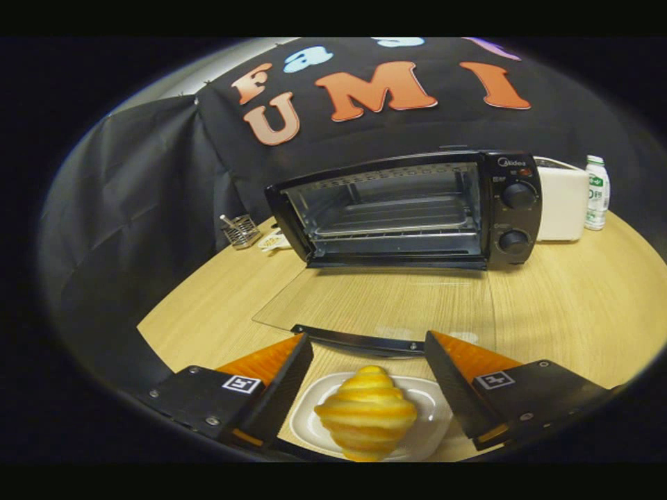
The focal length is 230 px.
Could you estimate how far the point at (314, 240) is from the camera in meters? The camera is 0.378 m from the point at (314, 240).
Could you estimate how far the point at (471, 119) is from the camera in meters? The camera is 0.522 m from the point at (471, 119).
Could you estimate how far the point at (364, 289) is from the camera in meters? The camera is 0.324 m from the point at (364, 289).
